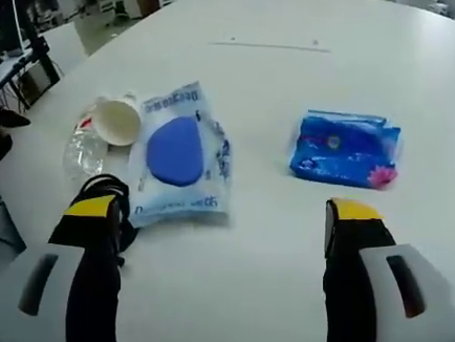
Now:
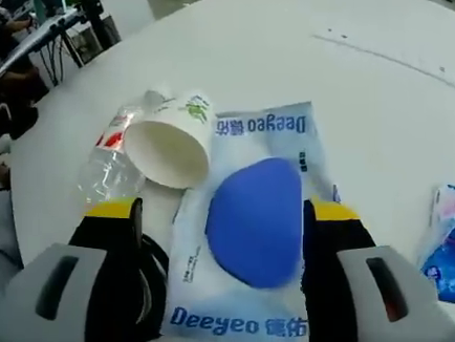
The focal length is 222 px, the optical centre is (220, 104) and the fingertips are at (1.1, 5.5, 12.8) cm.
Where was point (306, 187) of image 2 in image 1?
[201, 128]
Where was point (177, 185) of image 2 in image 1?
[126, 143]
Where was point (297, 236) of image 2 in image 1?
[198, 154]
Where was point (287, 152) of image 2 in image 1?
[188, 112]
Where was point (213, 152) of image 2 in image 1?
[144, 122]
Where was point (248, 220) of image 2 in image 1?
[169, 150]
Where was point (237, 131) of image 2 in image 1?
[157, 108]
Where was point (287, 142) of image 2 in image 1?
[187, 106]
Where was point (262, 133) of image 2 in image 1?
[172, 105]
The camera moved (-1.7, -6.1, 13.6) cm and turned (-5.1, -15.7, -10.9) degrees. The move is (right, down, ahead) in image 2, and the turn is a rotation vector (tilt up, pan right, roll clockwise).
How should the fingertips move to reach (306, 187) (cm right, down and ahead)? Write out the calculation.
Same point in image 1: (201, 128)
Lens distortion: too large to triangulate
Estimated depth ≈ 16.5 cm
Right of the camera ≈ 7.1 cm
Down from the camera ≈ 6.8 cm
Offset = (right, down, depth) − fingertips = (7.1, 6.8, 16.5) − (1.1, 5.5, 12.8) = (6.0, 1.3, 3.7) cm
Is that point where the fingertips would close? no
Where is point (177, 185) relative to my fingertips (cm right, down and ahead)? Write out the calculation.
Same point in image 1: (126, 143)
Lens distortion: small
With the camera's turn undone = (126, 143) rotated by (5.1, 15.7, 10.9) degrees = (189, 109)
Shift in y = 109 − 185 = -76 px
Pixels from centre = 109 − 104 = 5 px
Depth = (focal length × move down − pixels from centre × move ahead) / shift = (222 × (-6.1) − 5 × 13.6) / (-76) = (-1354.2 − 68) / (-76) = -1422.2 / (-76) = 18.7 cm
Right of the camera ≈ -3.8 cm
Down from the camera ≈ 7.2 cm
Offset = (right, down, depth) − fingertips = (-3.8, 7.2, 18.7) − (1.1, 5.5, 12.8) = (-4.9, 1.7, 5.9) cm
Is that point where the fingertips would close? no
